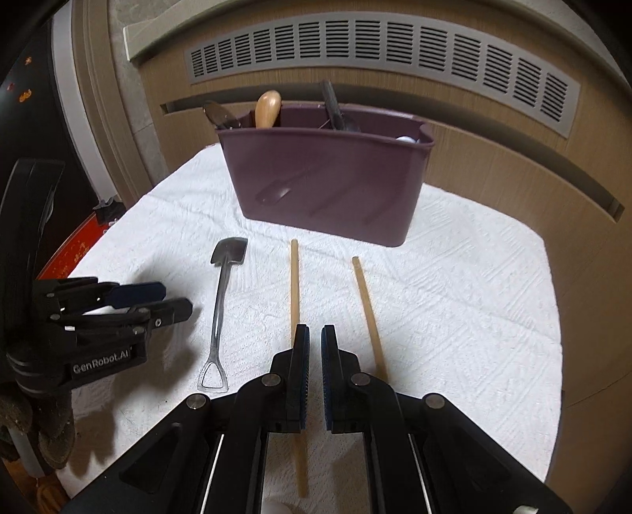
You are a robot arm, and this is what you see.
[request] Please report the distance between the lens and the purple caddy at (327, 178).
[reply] Roughly 19.8 cm.
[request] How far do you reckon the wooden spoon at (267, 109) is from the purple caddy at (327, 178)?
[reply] roughly 10.6 cm
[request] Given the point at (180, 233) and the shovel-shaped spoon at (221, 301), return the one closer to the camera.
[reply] The shovel-shaped spoon at (221, 301) is closest.
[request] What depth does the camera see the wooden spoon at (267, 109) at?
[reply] 20.9 cm.
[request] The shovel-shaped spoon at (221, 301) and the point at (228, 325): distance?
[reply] It's about 2.4 cm.
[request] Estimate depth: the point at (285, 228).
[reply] Estimated at 25.9 cm.
